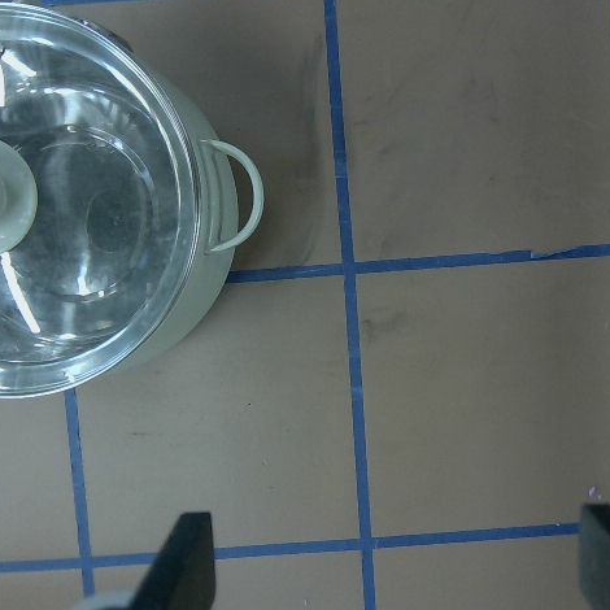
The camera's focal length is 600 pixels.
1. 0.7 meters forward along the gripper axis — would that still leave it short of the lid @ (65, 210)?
nope
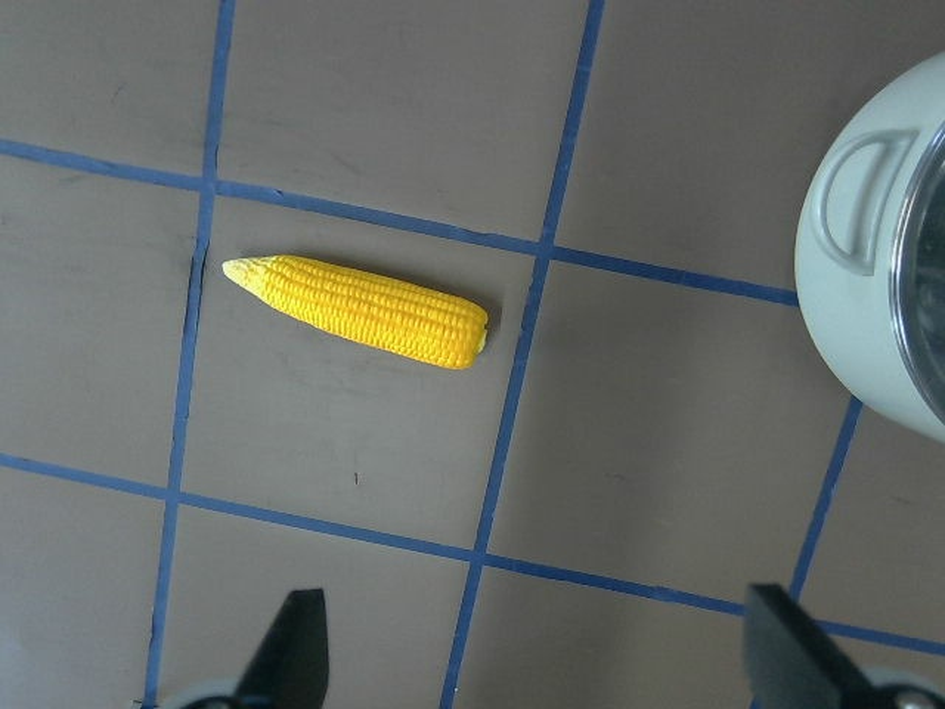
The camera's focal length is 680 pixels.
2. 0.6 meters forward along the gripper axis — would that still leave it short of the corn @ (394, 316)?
nope
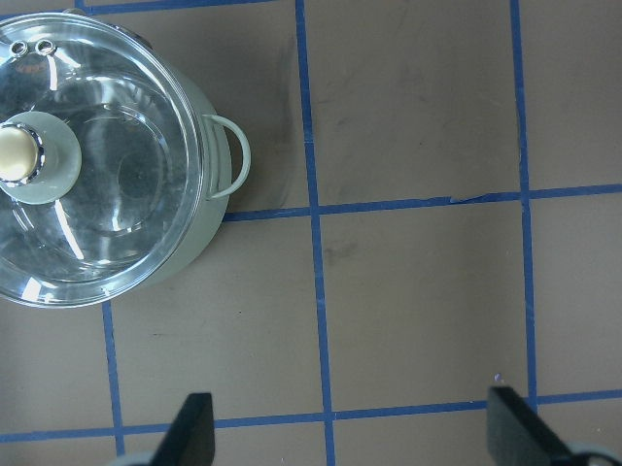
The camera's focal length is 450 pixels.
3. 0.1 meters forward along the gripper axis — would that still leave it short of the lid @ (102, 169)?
yep
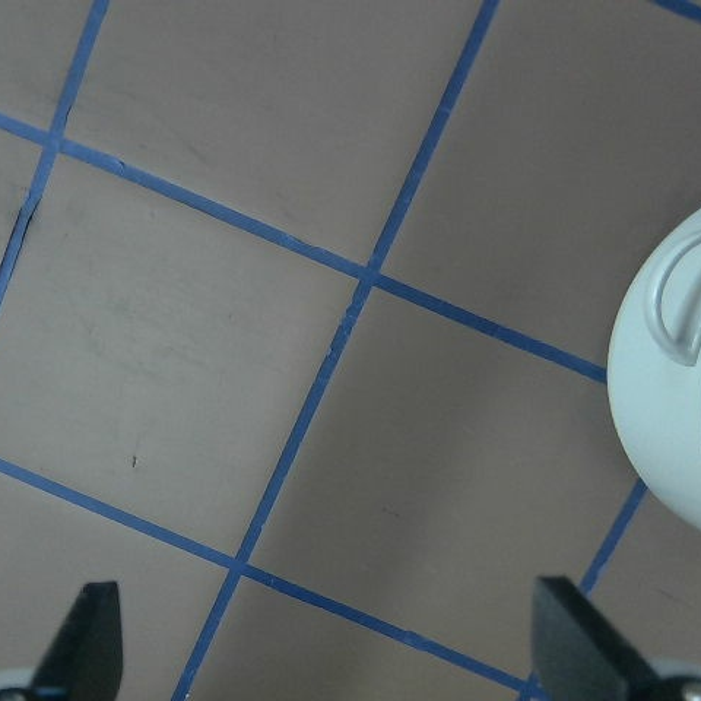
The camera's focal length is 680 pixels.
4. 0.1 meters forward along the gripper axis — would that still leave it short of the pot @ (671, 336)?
yep
